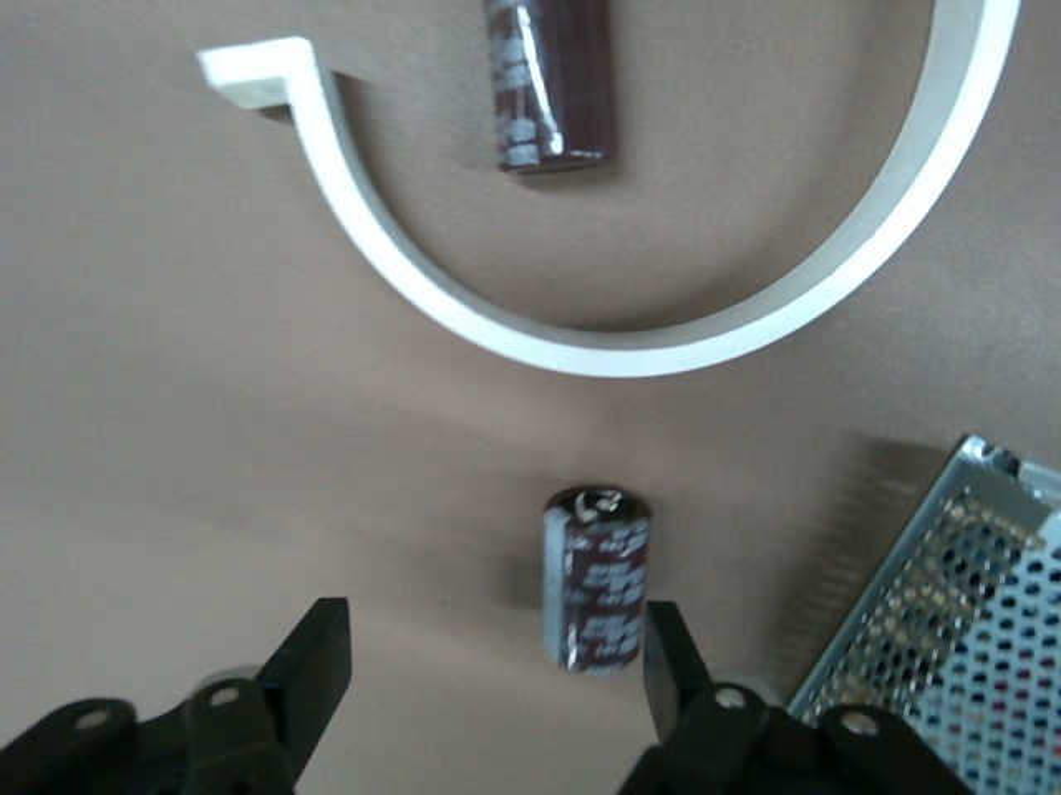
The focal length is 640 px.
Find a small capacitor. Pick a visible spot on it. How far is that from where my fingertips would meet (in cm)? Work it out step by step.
Where the fingertips would meet: pixel (495, 647), depth ≈ 16.4 cm
Small capacitor: pixel (597, 577), depth ≈ 17.5 cm
Forward = object depth - fingertip depth = 17.5 - 16.4 = 1.1 cm
Right of the fingertips ≈ 2.7 cm
Down from the fingertips ≈ -1.5 cm
Total distance = sqrt(forward^2 + right^2 + down^2) = sqrt(1.1^2 + 2.7^2 + (-1.5)^2) = 3.3 cm
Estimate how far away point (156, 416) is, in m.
0.20
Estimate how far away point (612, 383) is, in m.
0.19
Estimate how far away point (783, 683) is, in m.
0.21
